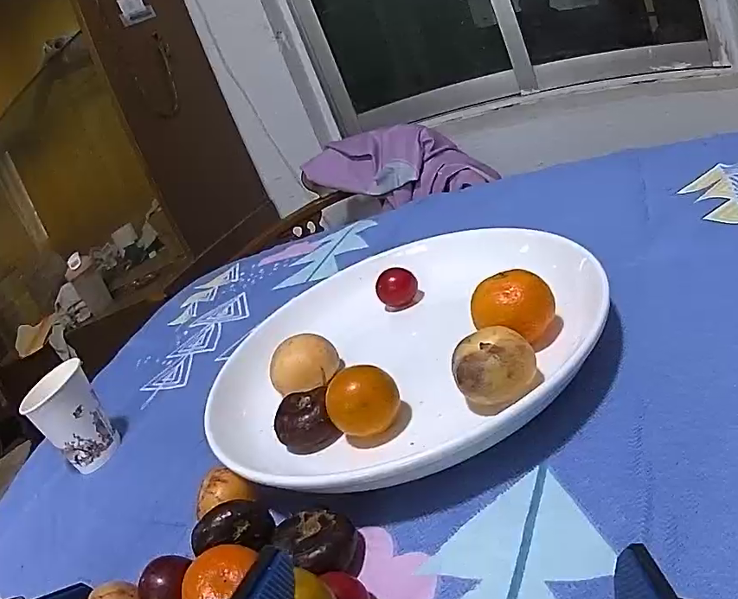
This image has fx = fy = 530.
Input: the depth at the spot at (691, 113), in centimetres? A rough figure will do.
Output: The spot at (691, 113) sits about 111 centimetres away.
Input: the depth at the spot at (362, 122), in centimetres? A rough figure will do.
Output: The spot at (362, 122) sits about 158 centimetres away.
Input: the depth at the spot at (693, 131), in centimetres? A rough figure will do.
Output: The spot at (693, 131) sits about 113 centimetres away.
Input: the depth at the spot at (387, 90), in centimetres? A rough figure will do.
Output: The spot at (387, 90) sits about 152 centimetres away.
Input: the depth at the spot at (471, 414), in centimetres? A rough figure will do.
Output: The spot at (471, 414) sits about 26 centimetres away.
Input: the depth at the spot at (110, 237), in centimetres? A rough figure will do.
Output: The spot at (110, 237) sits about 161 centimetres away.
